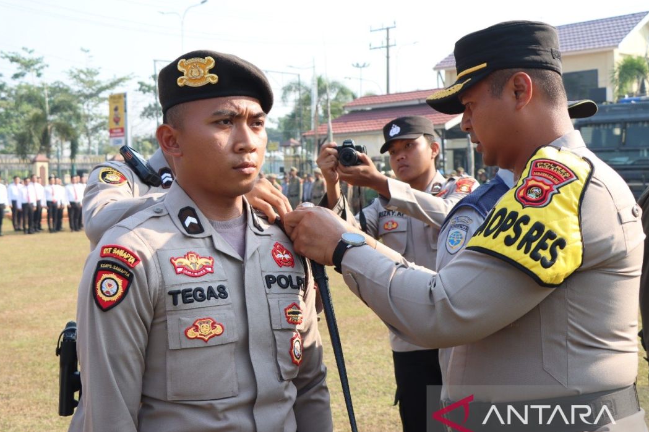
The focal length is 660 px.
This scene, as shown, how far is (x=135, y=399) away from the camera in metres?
1.89

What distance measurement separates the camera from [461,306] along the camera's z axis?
185 centimetres

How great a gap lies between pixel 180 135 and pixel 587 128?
10.8 metres

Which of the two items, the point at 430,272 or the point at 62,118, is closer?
the point at 430,272

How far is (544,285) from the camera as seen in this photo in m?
1.77

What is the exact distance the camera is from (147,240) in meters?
1.97

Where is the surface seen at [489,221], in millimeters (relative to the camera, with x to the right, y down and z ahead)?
(474, 16, 1910)

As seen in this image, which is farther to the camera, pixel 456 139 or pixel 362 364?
pixel 456 139

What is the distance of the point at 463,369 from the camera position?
2060 mm

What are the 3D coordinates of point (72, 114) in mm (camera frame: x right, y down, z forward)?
(-19856, -7980, 51539)

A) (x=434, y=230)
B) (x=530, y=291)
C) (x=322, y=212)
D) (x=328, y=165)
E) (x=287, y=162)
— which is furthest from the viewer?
(x=287, y=162)

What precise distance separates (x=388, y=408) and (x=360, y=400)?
26 centimetres

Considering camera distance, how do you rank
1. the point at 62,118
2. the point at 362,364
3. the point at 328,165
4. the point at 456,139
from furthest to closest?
1. the point at 62,118
2. the point at 456,139
3. the point at 362,364
4. the point at 328,165

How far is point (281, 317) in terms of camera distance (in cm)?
211

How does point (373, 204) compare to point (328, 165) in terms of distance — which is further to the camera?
point (373, 204)

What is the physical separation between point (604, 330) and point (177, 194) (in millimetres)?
1360

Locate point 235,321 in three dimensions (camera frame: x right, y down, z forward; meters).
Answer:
(-0.27, 0.32, 2.01)

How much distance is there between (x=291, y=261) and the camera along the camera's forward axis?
2238 mm

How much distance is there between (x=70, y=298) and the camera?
9777 millimetres

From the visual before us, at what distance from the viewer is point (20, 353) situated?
6752 mm

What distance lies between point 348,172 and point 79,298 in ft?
5.33

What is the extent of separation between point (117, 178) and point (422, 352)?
195 centimetres

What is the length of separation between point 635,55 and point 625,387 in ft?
101
